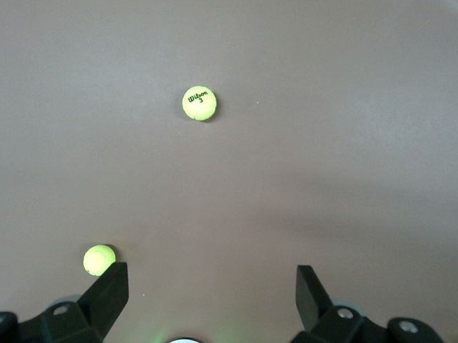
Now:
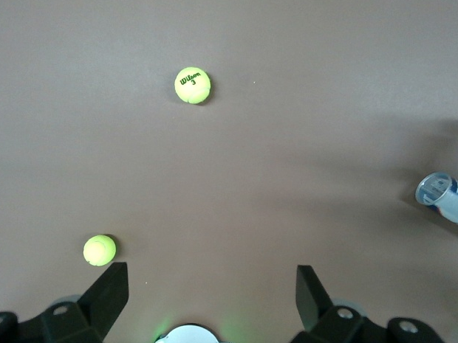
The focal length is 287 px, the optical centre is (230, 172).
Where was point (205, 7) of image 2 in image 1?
[214, 32]
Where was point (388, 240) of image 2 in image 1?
[382, 258]
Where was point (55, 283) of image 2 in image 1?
[52, 293]
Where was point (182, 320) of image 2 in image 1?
[177, 334]
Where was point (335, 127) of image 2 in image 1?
[333, 147]
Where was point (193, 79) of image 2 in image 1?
[201, 97]
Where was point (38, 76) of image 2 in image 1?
[50, 88]
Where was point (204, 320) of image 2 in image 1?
[200, 335]
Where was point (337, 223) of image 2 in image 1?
[334, 240]
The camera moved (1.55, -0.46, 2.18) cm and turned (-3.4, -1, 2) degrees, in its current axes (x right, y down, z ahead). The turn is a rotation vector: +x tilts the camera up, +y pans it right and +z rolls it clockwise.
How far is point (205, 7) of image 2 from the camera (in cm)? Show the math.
Match in image 1: (214, 32)
Lens distortion: small
With the camera's turn undone = (214, 32) rotated by (3.4, 1, -2) degrees = (213, 11)
Disparity in x = 213 - 205 = 8 px, too small to triangulate
Depth by eye ≈ 56.2 cm
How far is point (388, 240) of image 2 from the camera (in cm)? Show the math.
Match in image 1: (382, 258)
Lens distortion: small
With the camera's turn undone = (382, 258) rotated by (3.4, 1, -2) degrees = (389, 235)
Disparity in y = 235 - 240 = -5 px, too small to triangulate
Depth by eye ≈ 65.1 cm
